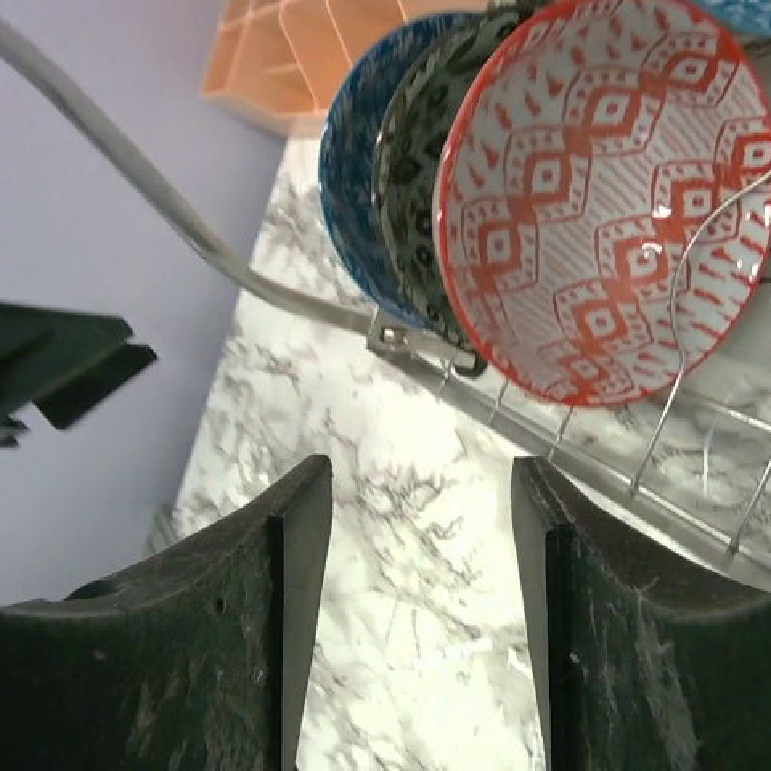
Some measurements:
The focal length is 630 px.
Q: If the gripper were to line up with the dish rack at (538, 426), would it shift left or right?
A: right
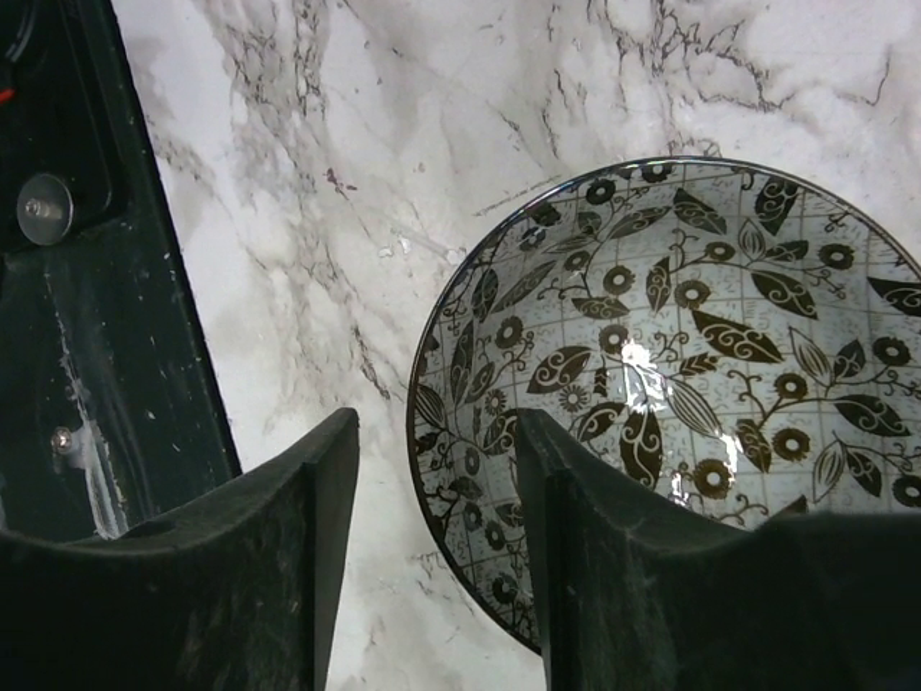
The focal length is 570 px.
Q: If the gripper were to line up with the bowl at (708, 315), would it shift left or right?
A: right
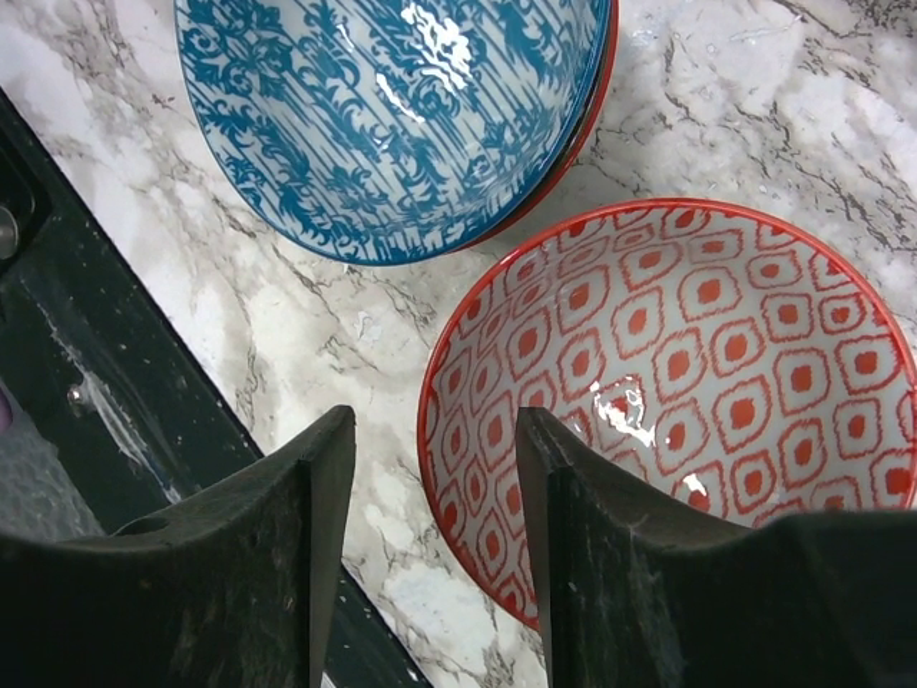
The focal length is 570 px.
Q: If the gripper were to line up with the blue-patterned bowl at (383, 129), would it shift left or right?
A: left
